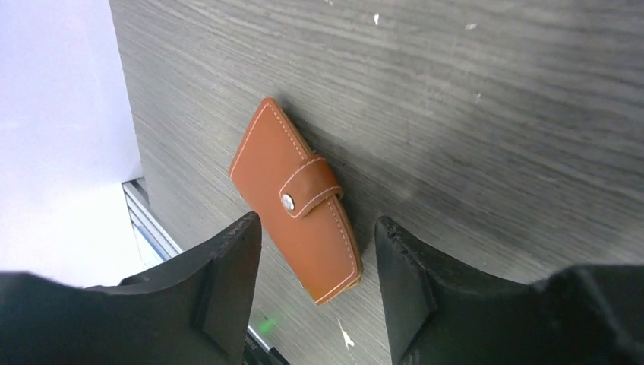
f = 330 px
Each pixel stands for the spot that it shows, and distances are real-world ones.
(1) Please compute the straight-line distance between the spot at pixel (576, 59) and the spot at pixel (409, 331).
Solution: 8.9 cm
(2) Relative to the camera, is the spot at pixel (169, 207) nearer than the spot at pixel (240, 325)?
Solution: no
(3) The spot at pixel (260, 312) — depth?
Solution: 30.0 cm
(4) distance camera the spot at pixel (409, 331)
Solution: 9.1 cm
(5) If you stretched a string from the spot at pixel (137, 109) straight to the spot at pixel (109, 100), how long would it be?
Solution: 10.6 cm
